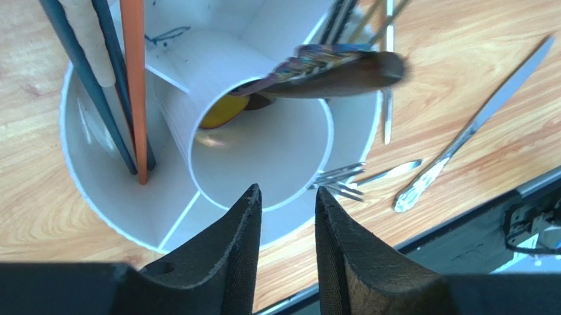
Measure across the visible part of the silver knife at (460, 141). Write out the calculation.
True size ≈ 22.7 cm
Opposite edges: (395, 211), (551, 46)
Apparent size = √((551 - 395)² + (211 - 46)²) = 227 px
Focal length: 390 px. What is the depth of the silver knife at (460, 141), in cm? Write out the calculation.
Distance = focal length · true size / apparent size = 390 · 22.7 / 227 = 39.0 cm
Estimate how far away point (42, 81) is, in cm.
22.2
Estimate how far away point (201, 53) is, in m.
0.183
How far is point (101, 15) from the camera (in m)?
0.119
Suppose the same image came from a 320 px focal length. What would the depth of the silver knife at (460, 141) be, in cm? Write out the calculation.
Distance = focal length · true size / apparent size = 320 · 22.7 / 227 = 32.0 cm
